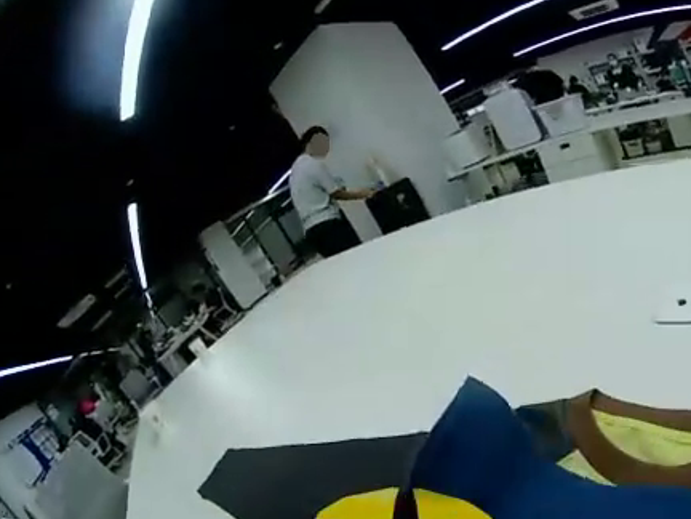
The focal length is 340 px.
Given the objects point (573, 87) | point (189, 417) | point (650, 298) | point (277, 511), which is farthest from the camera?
point (573, 87)

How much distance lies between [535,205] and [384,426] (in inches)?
21.87

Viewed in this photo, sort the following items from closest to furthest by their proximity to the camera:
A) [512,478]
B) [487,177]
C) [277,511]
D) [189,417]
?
[512,478] → [277,511] → [189,417] → [487,177]

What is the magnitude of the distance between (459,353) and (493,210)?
1.733ft

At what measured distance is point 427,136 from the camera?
106.59 inches

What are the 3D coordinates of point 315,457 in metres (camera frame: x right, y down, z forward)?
(-0.036, 0.195, 0.298)

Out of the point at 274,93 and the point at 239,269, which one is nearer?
the point at 274,93

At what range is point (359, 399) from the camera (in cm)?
35.5

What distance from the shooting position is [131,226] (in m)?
4.037

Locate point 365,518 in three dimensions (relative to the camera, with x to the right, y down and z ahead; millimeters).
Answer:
(3, 71, 74)

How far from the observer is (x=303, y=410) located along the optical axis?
407mm

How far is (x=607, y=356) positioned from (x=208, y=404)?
2.489ft

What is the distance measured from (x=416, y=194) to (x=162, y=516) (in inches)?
92.82

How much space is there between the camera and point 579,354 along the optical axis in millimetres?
218

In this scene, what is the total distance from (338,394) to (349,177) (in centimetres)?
270.2

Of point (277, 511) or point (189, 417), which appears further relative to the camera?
point (189, 417)

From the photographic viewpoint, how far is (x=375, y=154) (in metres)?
2.655

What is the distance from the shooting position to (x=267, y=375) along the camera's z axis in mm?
608

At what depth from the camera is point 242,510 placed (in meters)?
0.275

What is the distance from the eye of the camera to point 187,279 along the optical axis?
5321mm

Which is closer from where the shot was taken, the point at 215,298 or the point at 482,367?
the point at 482,367

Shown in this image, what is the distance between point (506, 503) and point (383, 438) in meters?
0.157

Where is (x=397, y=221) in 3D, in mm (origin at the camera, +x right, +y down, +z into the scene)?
(365, -274, 2410)
